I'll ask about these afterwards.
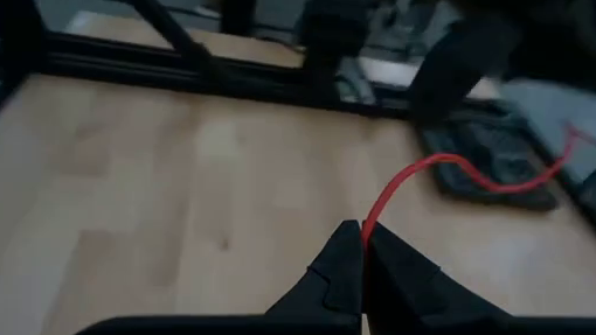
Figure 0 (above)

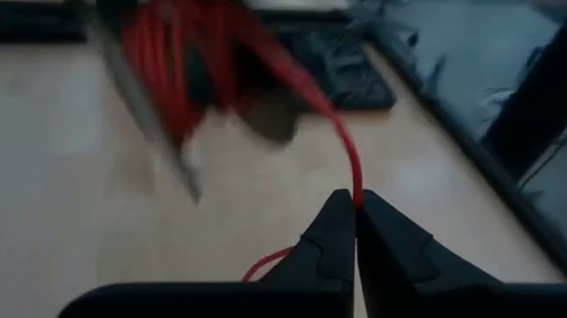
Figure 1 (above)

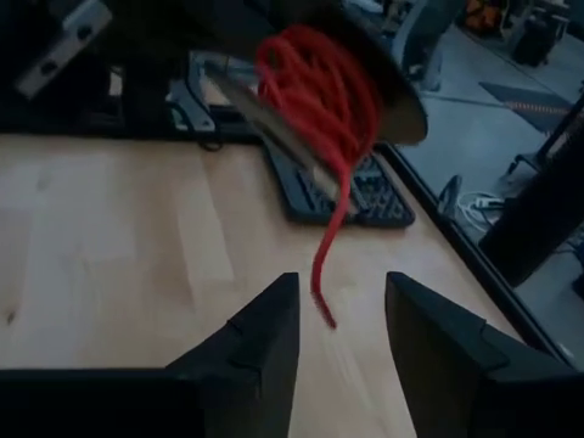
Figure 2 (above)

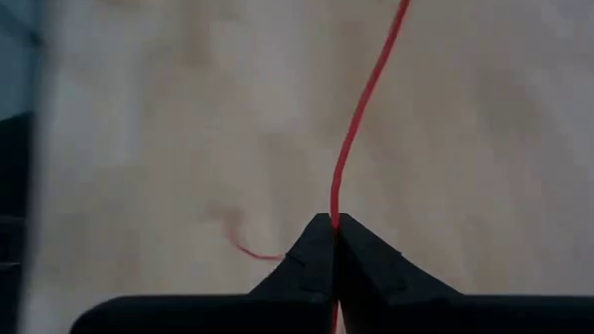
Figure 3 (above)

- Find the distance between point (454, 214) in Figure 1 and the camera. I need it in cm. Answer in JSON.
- {"answer_cm": 36.8}
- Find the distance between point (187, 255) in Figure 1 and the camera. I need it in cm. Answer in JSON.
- {"answer_cm": 30.4}
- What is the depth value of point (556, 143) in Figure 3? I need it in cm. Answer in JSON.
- {"answer_cm": 22.4}
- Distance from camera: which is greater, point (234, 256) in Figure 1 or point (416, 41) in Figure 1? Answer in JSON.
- {"answer": "point (416, 41) in Figure 1"}
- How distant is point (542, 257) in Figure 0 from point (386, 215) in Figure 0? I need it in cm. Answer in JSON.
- {"answer_cm": 19.6}
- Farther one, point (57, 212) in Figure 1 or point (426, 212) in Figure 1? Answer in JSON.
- {"answer": "point (426, 212) in Figure 1"}
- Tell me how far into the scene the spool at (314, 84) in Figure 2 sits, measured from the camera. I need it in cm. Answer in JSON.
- {"answer_cm": 13.1}
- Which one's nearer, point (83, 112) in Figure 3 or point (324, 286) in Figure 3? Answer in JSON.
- {"answer": "point (324, 286) in Figure 3"}
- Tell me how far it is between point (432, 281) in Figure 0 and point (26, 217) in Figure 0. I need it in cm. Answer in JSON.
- {"answer_cm": 37.3}
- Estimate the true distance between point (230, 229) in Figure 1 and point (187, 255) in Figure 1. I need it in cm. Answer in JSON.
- {"answer_cm": 4.1}
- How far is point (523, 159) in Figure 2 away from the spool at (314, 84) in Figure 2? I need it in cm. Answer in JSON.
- {"answer_cm": 308.7}
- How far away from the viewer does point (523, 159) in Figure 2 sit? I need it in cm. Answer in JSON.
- {"answer_cm": 272.5}
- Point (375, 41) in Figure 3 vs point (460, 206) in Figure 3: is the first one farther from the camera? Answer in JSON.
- {"answer": true}
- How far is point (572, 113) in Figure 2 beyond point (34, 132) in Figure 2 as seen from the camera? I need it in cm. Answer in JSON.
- {"answer_cm": 216.0}
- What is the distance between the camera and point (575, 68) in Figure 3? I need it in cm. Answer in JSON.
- {"answer_cm": 23.5}
